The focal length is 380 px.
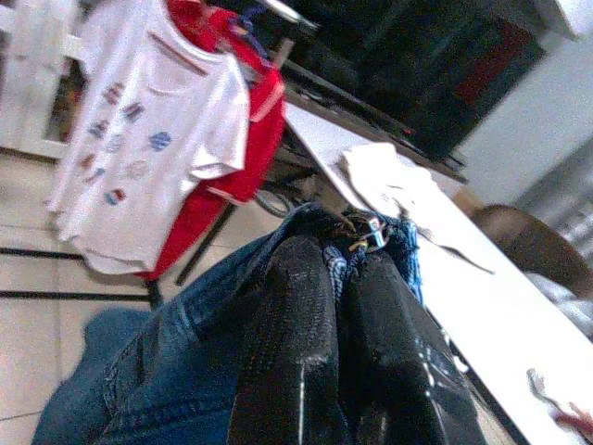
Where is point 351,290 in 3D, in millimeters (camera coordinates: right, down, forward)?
(11, 13, 73)

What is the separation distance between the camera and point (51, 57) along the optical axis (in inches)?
38.18

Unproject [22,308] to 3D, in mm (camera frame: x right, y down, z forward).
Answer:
(-631, 192, 862)

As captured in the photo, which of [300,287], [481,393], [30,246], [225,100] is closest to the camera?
[300,287]

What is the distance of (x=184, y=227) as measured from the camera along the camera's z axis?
35.11 inches

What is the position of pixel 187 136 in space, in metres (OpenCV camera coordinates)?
(-0.217, -0.175, 0.745)

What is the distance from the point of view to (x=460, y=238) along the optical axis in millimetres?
852

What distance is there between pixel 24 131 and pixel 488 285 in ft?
4.223

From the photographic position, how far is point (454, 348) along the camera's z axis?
53.4 cm

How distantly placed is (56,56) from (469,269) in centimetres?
114.6

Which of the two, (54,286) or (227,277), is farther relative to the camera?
(54,286)

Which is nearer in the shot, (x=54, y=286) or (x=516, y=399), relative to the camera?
(x=516, y=399)

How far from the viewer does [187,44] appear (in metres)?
0.694

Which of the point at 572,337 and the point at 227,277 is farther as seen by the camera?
the point at 572,337

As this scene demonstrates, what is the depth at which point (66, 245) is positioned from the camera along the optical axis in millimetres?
1030

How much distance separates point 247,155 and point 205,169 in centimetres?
9.1

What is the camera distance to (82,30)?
72.9 centimetres

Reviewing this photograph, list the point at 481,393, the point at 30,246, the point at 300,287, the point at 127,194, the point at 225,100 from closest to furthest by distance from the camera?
1. the point at 300,287
2. the point at 481,393
3. the point at 225,100
4. the point at 127,194
5. the point at 30,246

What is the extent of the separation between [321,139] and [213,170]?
261 millimetres

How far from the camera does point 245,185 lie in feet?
2.594

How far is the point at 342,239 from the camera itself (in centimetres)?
8.5

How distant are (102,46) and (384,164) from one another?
2.246 ft

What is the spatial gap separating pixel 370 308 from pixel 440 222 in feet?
2.650
